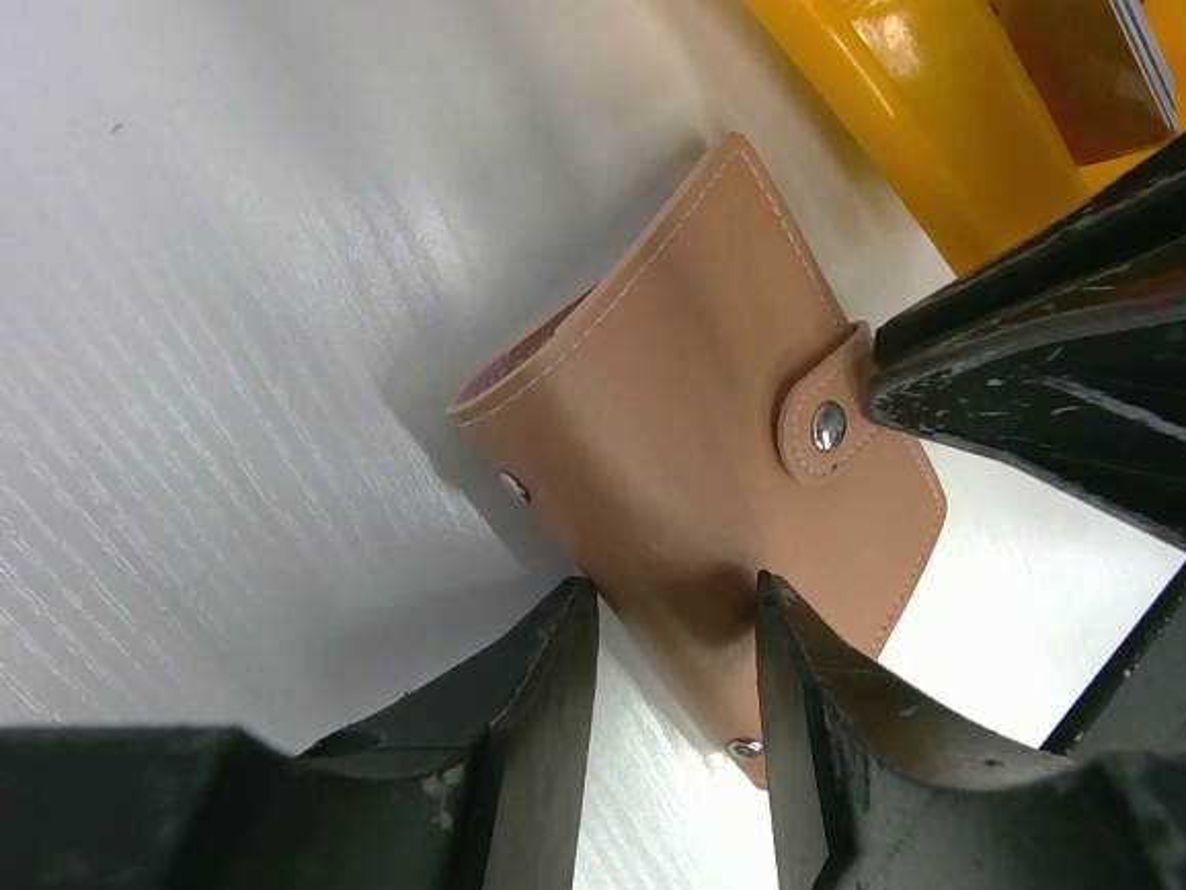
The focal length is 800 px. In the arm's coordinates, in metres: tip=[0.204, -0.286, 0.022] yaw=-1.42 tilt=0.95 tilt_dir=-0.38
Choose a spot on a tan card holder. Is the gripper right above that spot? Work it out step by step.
Tan card holder: pixel (678, 425)
Spot straight below the gripper: (672, 596)
Error right in the image ≈ -0.004 m
Error up in the image ≈ 0.031 m
Image right, in the arm's axes = (cos(yaw), sin(yaw)) = (cos(-1.42), sin(-1.42)) = (0.150, -0.989)
Image up, in the arm's axes = (-sin(yaw), cos(yaw)) = (0.989, 0.150)
Move = error right × image right + error up × image up = -0.004 × (0.150, -0.989) + 0.031 × (0.989, 0.150) = (0.030, 0.009) m
Goal = tip + move = (0.204, -0.286) + (0.030, 0.009) = (0.234, -0.277) m
Length of the move = √(0.030² + 0.009²) = 0.031 m
Lined up (within 0.02 m)? 0.031 ≥ 0.02, so no
